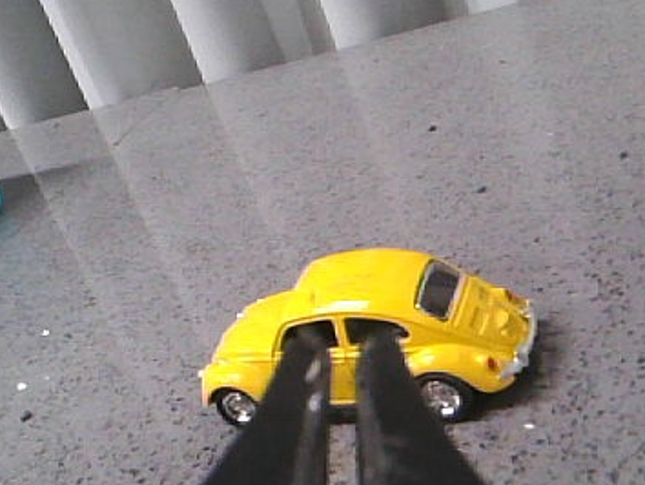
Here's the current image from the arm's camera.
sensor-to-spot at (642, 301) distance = 280 millimeters
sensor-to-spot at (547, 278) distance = 310 millimeters
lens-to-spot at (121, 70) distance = 766 millimeters
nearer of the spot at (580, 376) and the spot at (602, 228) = the spot at (580, 376)
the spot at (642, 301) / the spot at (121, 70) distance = 582 millimeters
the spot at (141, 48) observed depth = 759 millimeters
